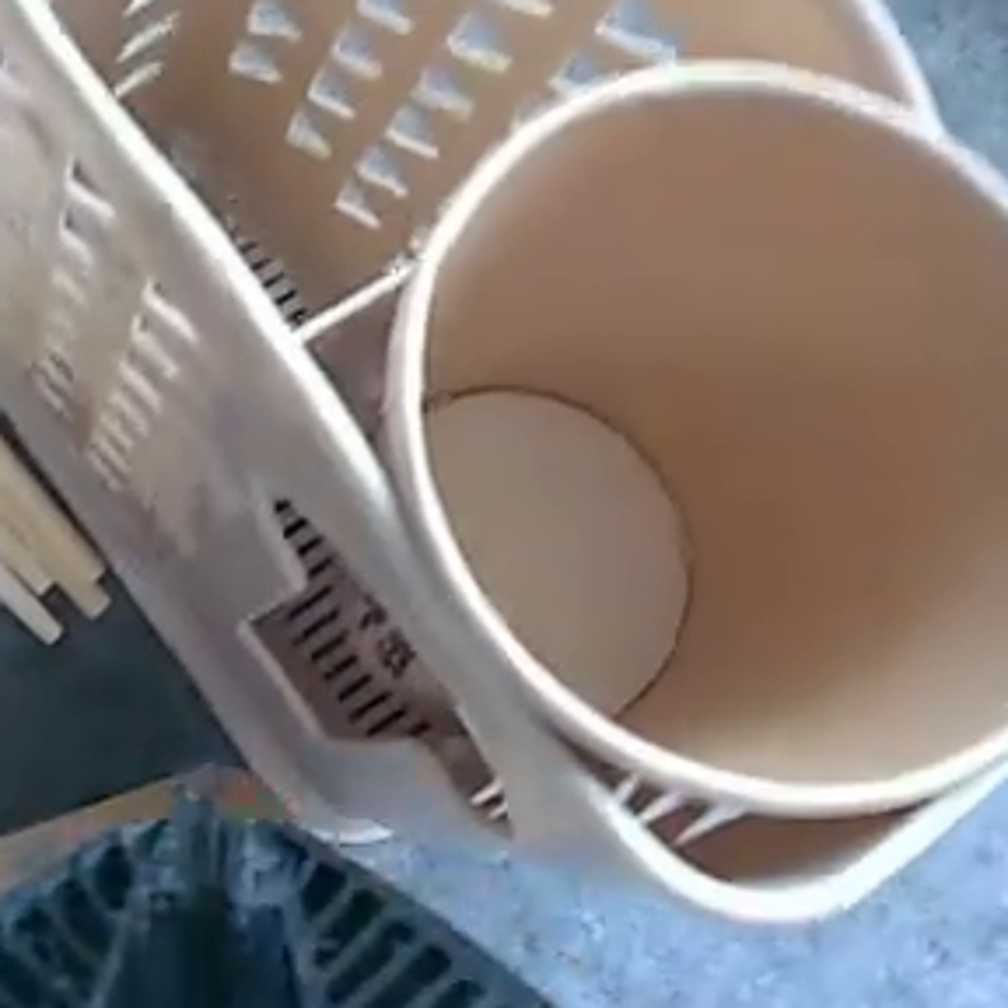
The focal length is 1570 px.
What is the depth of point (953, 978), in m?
0.314
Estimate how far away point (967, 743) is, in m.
0.144
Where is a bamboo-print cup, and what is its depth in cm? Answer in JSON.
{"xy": [901, 547], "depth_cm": 17.8}
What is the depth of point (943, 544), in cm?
17.1
